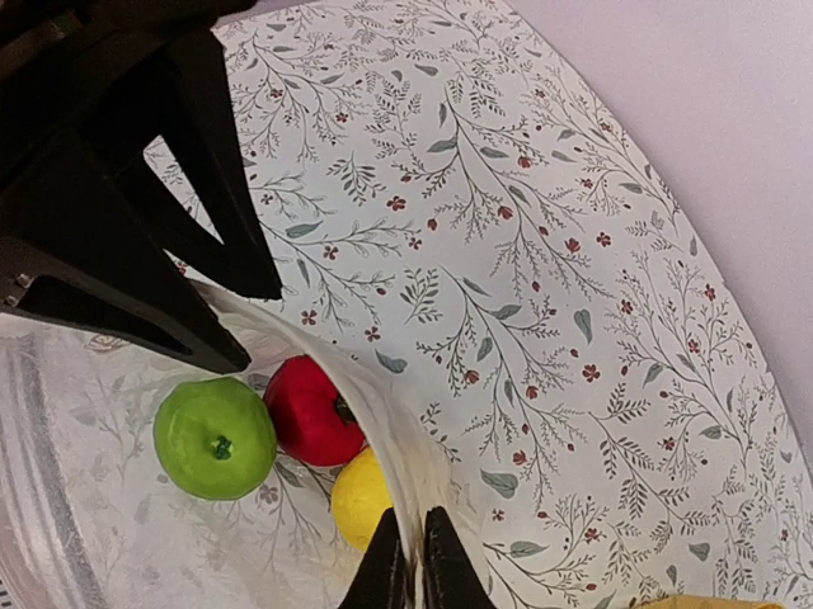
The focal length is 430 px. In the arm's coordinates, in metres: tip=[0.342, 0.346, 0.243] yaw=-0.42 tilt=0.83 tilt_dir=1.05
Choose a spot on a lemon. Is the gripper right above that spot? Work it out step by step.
Lemon: pixel (360, 500)
Spot straight below the gripper: (386, 490)
Error right in the picture ~ -0.016 m
Error up in the picture ~ -0.007 m
Picture right, in the arm's axes = (cos(yaw), sin(yaw)) = (cos(-0.42), sin(-0.42)) = (0.913, -0.408)
Picture up, in the arm's axes = (-sin(yaw), cos(yaw)) = (0.408, 0.913)
Move = error right * picture right + error up * picture up = -0.016 * (0.913, -0.408) + (-0.007) * (0.408, 0.913) = (-0.017, 0.000) m
Goal = tip + move = (0.342, 0.346) + (-0.017, 0.000) = (0.325, 0.346) m
Length of the move = sqrt((-0.017)**2 + 0.000**2) = 0.017 m
Lined up (within 0.02 m)? 0.017 < 0.02, so yes
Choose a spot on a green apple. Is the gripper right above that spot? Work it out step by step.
Green apple: pixel (216, 438)
Spot straight below the gripper: (386, 490)
Error right in the picture ~ -0.097 m
Error up in the picture ~ 0.026 m
Picture right, in the arm's axes = (cos(yaw), sin(yaw)) = (cos(-0.42), sin(-0.42)) = (0.913, -0.408)
Picture up, in the arm's axes = (-sin(yaw), cos(yaw)) = (0.408, 0.913)
Move = error right * picture right + error up * picture up = -0.097 * (0.913, -0.408) + 0.026 * (0.408, 0.913) = (-0.078, 0.063) m
Goal = tip + move = (0.342, 0.346) + (-0.078, 0.063) = (0.264, 0.409) m
Length of the move = sqrt((-0.078)**2 + 0.063**2) = 0.100 m
Lined up (within 0.02 m)? 0.100 >= 0.02, so no
